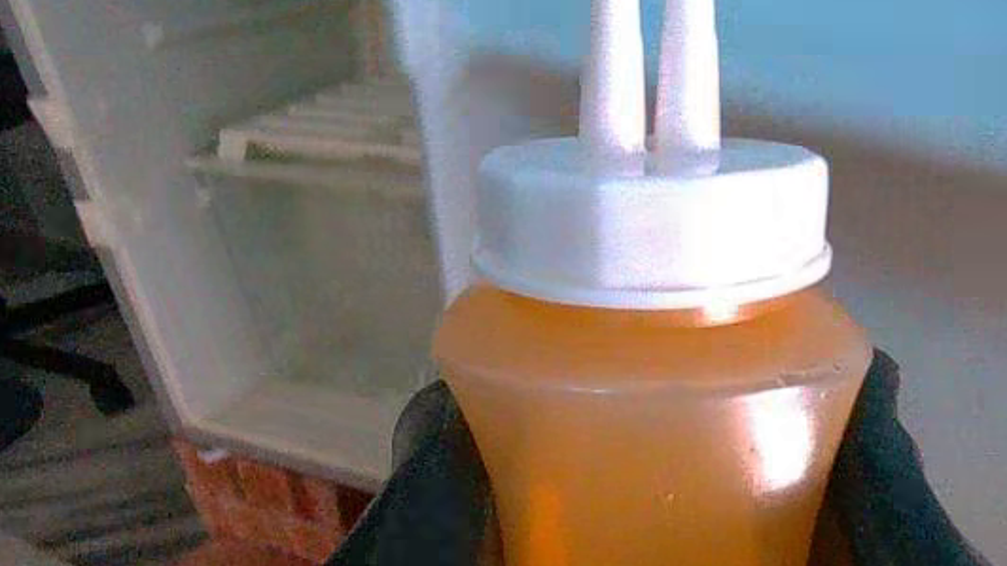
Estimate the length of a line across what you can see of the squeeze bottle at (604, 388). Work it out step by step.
Actual size: about 3.7 cm
Endpoints: (453, 388), (858, 388)
Size in the image = 858 - 453 = 405 px
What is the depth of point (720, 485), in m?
0.066
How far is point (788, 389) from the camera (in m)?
0.065
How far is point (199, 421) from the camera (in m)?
0.694
